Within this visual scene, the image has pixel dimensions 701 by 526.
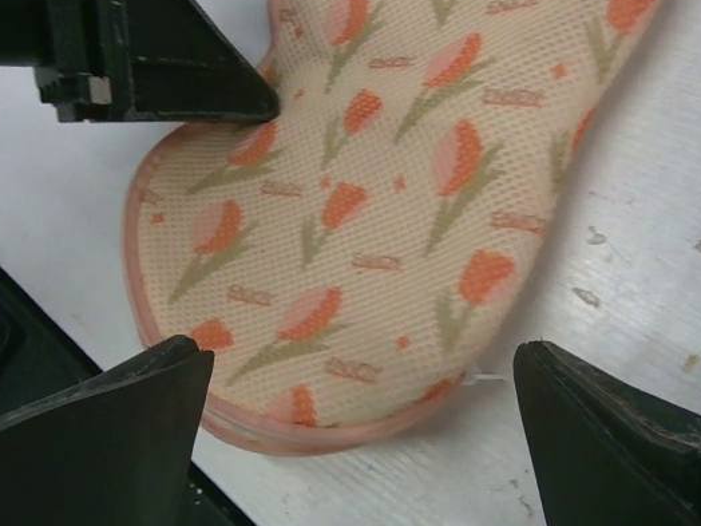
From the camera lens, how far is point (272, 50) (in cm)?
29.6

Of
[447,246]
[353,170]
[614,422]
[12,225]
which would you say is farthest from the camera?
[12,225]

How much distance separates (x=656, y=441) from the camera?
7.8cm

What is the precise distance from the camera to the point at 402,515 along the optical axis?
8.92 inches

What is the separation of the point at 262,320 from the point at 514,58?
0.14 m

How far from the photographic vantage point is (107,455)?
0.314 feet

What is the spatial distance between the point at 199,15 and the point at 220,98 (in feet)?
0.11

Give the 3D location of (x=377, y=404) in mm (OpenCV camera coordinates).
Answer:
(10, 51, 206)

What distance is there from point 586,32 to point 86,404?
0.21 m

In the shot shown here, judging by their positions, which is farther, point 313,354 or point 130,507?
point 313,354

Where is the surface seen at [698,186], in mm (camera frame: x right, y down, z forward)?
(130, -29, 212)

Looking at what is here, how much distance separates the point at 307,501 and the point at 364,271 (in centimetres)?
10.2

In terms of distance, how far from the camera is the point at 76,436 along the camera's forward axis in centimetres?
8.6

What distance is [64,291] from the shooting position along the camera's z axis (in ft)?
1.09

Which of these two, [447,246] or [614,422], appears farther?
[447,246]

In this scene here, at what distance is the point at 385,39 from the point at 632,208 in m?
0.13

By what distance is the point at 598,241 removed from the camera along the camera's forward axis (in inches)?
8.74

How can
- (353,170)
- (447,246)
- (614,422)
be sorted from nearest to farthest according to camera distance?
(614,422)
(447,246)
(353,170)

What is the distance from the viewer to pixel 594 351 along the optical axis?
213 mm

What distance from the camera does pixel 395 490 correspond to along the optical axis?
230 mm

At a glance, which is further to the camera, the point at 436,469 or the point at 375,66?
the point at 375,66

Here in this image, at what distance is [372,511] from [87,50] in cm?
20.9

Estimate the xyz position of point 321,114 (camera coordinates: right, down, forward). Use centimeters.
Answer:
(-1.3, -6.8, 27.0)
